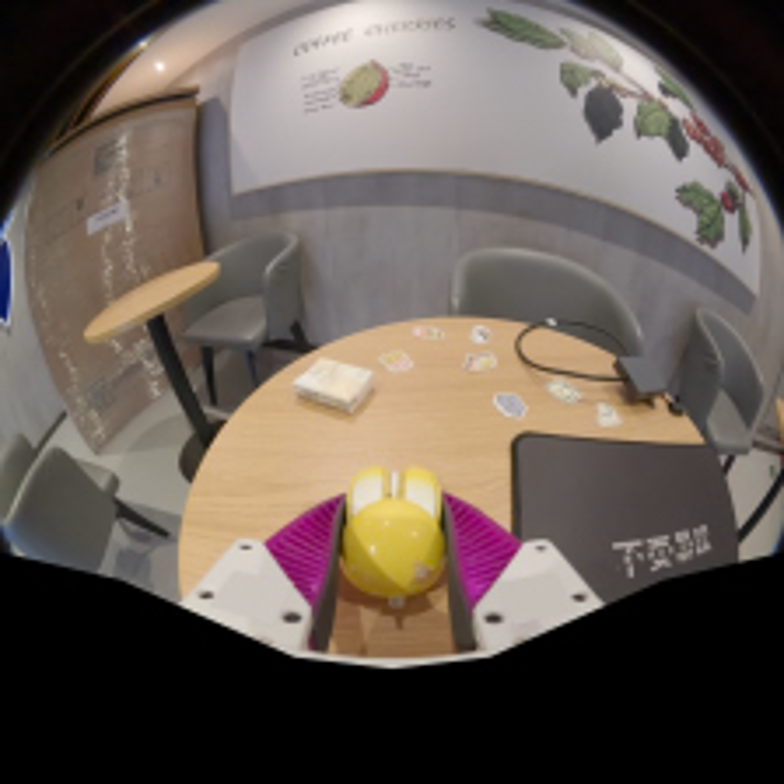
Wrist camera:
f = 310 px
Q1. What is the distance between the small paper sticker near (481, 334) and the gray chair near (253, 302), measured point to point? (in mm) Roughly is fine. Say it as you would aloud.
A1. One thousand four hundred twenty-six millimetres

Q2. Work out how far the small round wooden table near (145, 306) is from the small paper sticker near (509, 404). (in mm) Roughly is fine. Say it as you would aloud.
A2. Eight hundred seventy-seven millimetres

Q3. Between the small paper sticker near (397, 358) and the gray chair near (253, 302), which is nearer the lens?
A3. The small paper sticker

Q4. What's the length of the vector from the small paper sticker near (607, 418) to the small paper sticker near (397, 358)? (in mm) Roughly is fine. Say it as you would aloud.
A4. Two hundred forty-five millimetres

